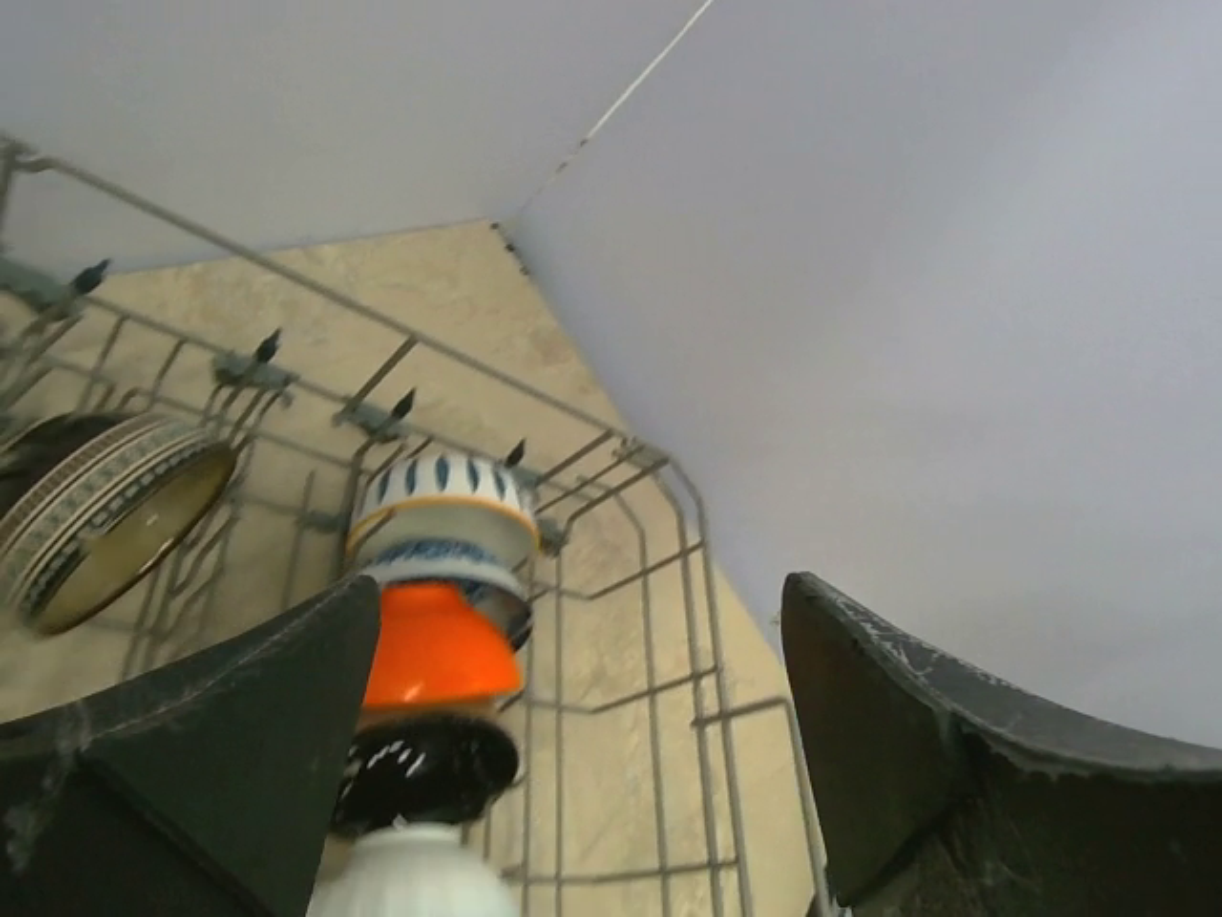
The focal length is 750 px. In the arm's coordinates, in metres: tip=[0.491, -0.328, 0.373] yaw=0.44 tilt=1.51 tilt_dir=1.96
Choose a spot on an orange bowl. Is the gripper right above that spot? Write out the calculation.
Orange bowl: pixel (440, 646)
Where the gripper would land: (143, 857)
Offset right in the picture: about 0.075 m
Offset up in the picture: about 0.084 m
Picture right, in the arm's axes = (cos(yaw), sin(yaw)) = (cos(0.44), sin(0.44)) = (0.905, 0.426)
Picture up, in the arm's axes = (-sin(yaw), cos(yaw)) = (-0.426, 0.905)
Move = offset right * picture right + offset up * picture up = 0.075 * (0.905, 0.426) + 0.084 * (-0.426, 0.905) = (0.032, 0.108) m
Goal = tip + move = (0.491, -0.328) + (0.032, 0.108) = (0.523, -0.220) m
Length of the move = sqrt(0.032^2 + 0.108^2) = 0.113 m
Lined up (within 0.02 m)? 0.113 >= 0.02, so no
